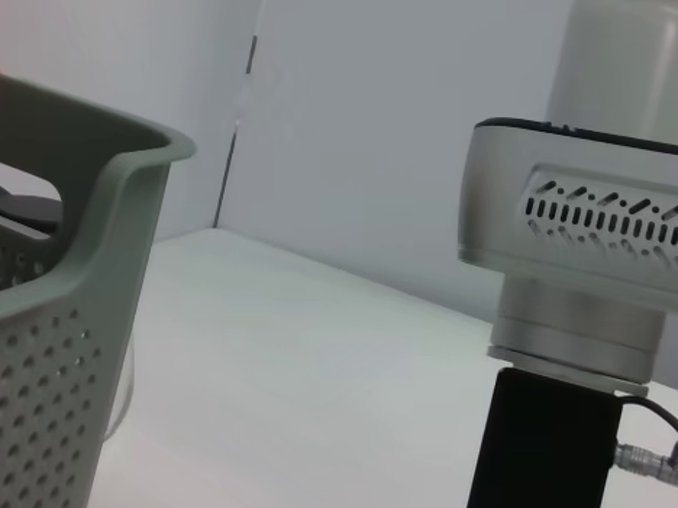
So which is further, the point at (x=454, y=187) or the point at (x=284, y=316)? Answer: point at (x=454, y=187)
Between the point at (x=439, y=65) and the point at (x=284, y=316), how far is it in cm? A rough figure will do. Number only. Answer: 30
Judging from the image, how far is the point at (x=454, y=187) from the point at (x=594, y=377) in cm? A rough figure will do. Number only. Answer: 56
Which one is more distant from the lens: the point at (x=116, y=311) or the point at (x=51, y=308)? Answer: point at (x=116, y=311)
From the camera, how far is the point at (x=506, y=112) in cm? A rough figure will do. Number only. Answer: 83
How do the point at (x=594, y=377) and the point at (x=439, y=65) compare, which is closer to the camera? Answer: point at (x=594, y=377)
